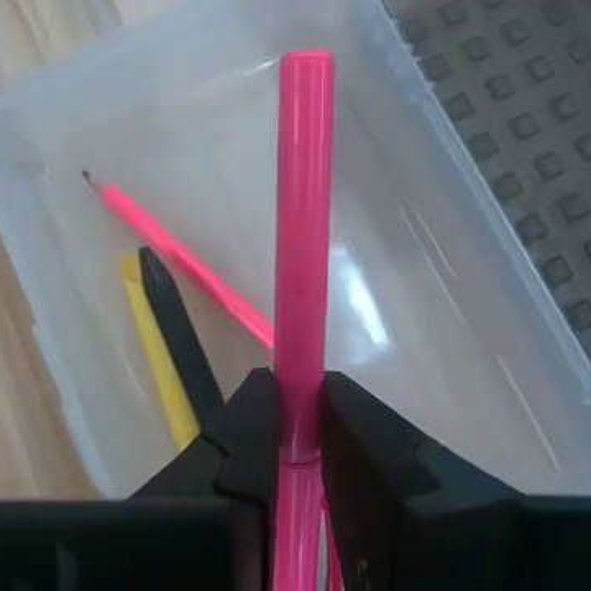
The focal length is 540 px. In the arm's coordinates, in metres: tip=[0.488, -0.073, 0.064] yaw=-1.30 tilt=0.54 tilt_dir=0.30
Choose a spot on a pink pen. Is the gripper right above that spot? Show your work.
Pink pen: pixel (302, 140)
Where the gripper would land: (273, 392)
Gap right in the image ≈ 0.001 m
Gap up in the image ≈ 0.040 m
Image right, in the arm's axes = (cos(yaw), sin(yaw)) = (cos(-1.30), sin(-1.30)) = (0.267, -0.964)
Image up, in the arm's axes = (-sin(yaw), cos(yaw)) = (0.964, 0.267)
Move = gap right · image right + gap up · image up = 0.001 · (0.267, -0.964) + 0.040 · (0.964, 0.267) = (0.039, 0.010) m
Goal = tip + move = (0.488, -0.073) + (0.039, 0.010) = (0.527, -0.063) m
Distance to move = √(0.039² + 0.010²) = 0.040 m
Lined up (within 0.02 m)? 0.040 ≥ 0.02, so no
